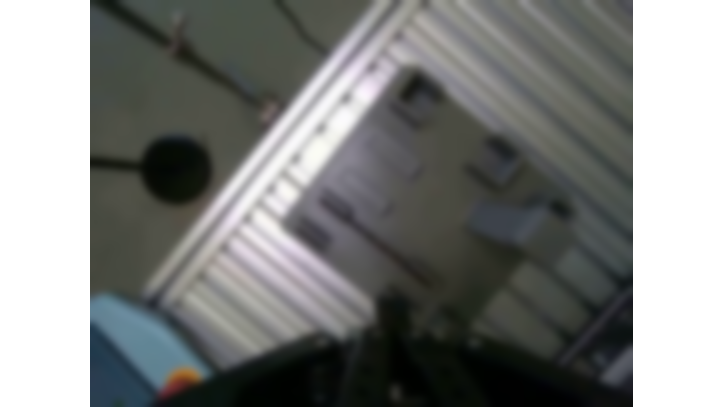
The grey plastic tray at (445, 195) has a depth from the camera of 330 millimeters.
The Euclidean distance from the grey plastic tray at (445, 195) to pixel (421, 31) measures 165 millimeters.
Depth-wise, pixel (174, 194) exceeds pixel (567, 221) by 828 millimeters.
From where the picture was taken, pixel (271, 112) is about 810 millimeters away.
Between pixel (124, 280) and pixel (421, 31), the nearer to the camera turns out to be pixel (421, 31).
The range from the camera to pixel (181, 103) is 1128 millimeters.
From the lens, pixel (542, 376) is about 95 millimeters away.
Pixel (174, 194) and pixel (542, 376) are 1237 millimeters apart.
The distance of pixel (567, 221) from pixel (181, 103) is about 1206 millimeters.
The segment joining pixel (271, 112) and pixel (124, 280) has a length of 899 millimeters.
